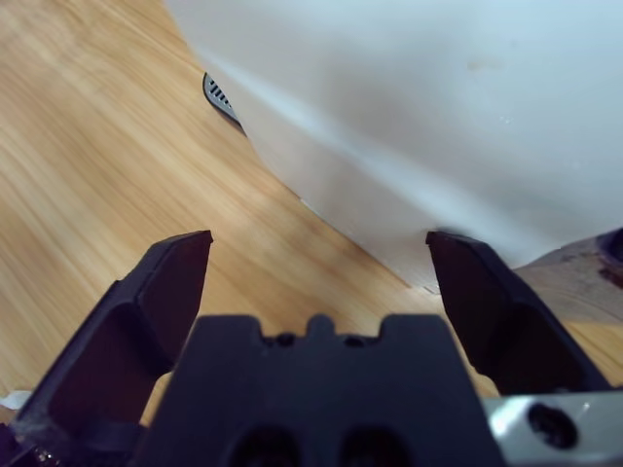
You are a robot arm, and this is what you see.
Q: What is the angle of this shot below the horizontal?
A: 75 degrees
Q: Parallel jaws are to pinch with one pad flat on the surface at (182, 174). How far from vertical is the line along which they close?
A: 0 degrees
